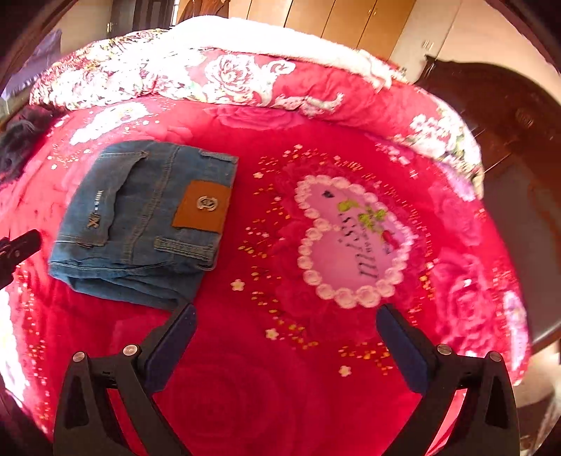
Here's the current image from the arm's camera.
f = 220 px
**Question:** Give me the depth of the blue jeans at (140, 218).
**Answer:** 7.5 in.

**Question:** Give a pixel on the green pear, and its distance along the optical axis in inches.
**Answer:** This photo doesn't show any green pear.

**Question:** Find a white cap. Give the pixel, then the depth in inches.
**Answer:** I don't see the white cap anywhere in the frame.

